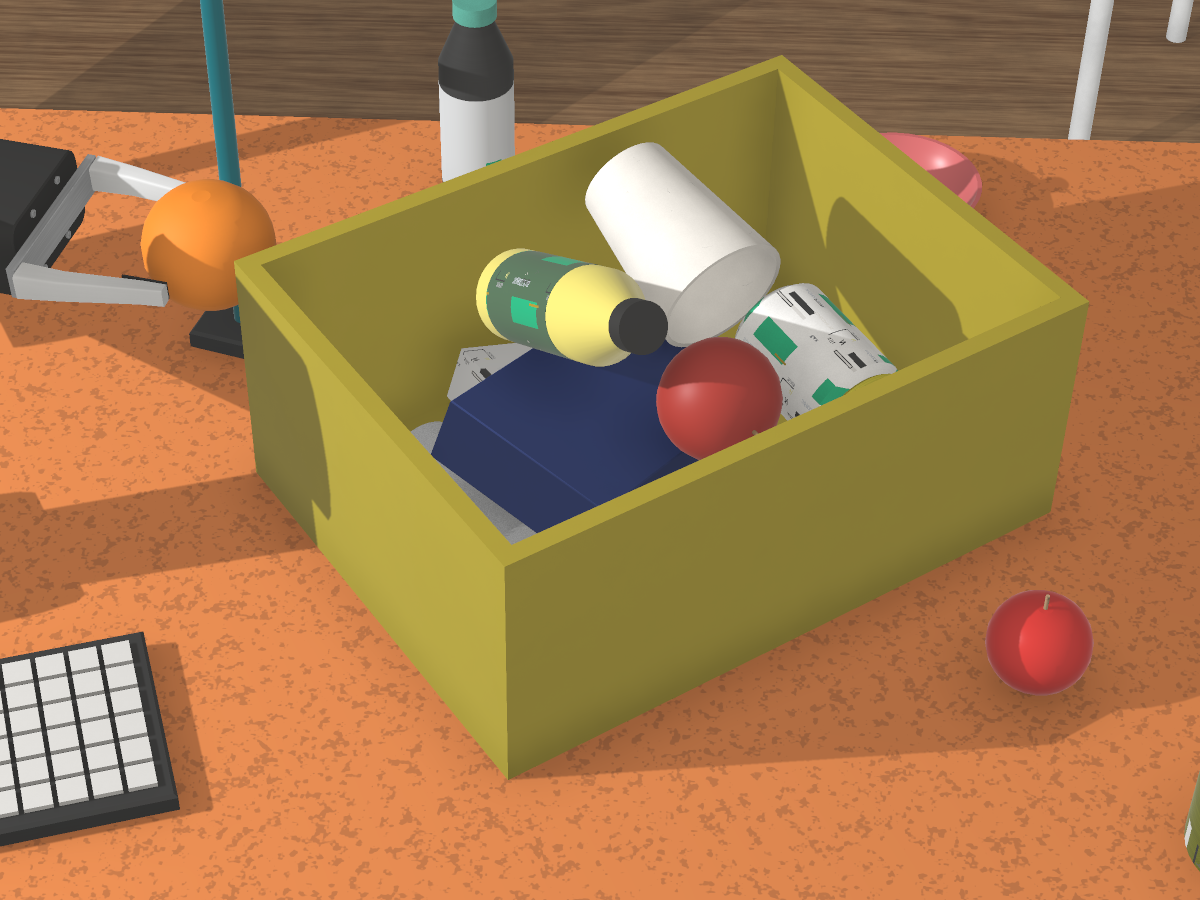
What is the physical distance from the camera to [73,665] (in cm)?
147.6

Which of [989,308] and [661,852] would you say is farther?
[989,308]

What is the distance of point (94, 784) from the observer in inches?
55.55

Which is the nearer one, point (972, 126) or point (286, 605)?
point (286, 605)

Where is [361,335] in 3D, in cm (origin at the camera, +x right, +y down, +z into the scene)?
(-14.7, -7.1, 158.6)

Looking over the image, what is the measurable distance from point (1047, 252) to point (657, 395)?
43.9cm

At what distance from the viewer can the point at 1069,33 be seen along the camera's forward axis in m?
3.651

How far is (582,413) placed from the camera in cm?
149.1

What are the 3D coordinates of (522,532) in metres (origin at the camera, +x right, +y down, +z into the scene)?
(-0.047, 0.050, 1.554)

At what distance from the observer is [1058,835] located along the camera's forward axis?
1.416 meters

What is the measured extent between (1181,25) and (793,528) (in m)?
2.367

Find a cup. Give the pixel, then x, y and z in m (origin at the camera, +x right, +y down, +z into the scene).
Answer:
(680,243), at (0.048, -0.123, 1.525)

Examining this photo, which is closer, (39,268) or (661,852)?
(661,852)

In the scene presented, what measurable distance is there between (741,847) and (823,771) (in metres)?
0.073

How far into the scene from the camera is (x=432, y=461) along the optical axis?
1382 millimetres

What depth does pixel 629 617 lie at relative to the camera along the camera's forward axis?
1414mm

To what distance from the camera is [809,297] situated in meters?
1.532

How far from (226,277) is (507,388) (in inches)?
7.15
